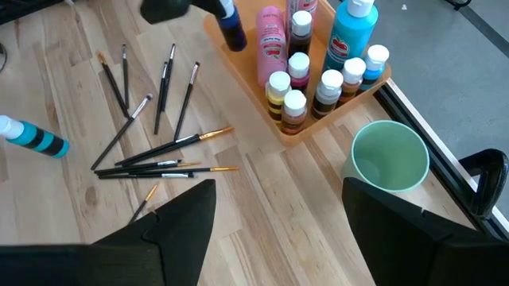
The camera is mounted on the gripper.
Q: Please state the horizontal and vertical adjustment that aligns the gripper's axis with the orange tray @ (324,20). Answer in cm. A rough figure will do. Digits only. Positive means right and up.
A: [10, 10]
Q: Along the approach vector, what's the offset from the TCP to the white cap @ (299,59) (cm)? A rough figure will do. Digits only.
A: 25
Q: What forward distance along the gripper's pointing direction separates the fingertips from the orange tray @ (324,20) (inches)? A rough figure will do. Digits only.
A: 15
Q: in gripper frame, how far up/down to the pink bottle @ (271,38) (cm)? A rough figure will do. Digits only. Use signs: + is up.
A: 7
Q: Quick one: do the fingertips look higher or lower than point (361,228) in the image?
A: higher
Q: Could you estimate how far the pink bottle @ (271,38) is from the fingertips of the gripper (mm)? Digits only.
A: 354
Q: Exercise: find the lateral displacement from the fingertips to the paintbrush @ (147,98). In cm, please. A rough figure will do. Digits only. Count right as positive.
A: -21
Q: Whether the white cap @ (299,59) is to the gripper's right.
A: yes
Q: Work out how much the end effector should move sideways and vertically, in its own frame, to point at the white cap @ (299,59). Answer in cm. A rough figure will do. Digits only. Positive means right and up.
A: [4, 4]
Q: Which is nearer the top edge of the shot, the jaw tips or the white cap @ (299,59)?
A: the white cap @ (299,59)
